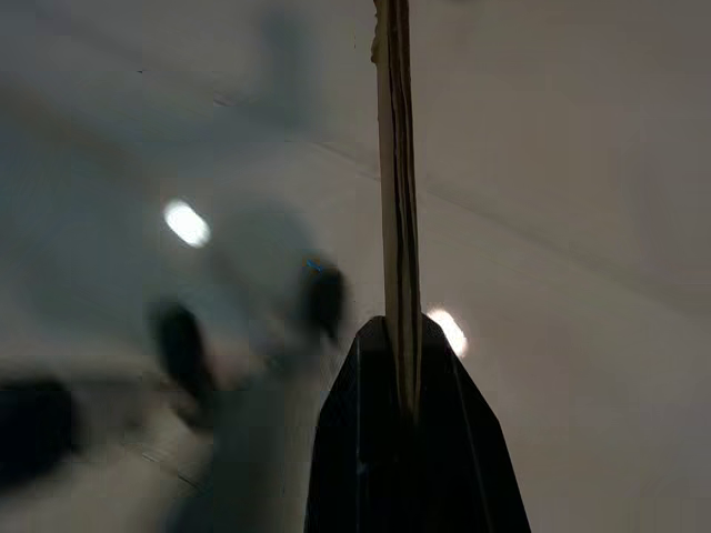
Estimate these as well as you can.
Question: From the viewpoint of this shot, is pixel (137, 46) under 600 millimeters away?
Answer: Nope

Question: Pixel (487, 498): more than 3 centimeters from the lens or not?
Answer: Yep

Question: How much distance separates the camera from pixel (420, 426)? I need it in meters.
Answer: 0.071 meters

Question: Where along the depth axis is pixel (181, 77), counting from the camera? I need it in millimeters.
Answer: 823 millimeters

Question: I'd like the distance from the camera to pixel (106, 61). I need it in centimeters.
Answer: 83.9 centimeters

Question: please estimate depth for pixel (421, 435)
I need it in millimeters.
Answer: 70 millimeters

